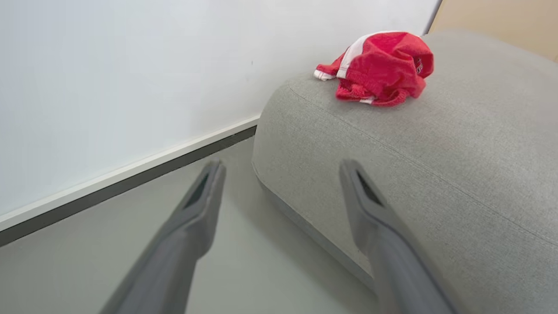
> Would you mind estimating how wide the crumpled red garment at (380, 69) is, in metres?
0.11 metres
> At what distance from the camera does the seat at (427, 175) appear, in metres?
0.40 metres
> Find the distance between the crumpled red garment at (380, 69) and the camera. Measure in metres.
0.44 metres
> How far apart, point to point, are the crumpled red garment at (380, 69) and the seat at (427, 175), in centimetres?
17 centimetres
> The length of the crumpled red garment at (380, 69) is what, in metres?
0.20 metres
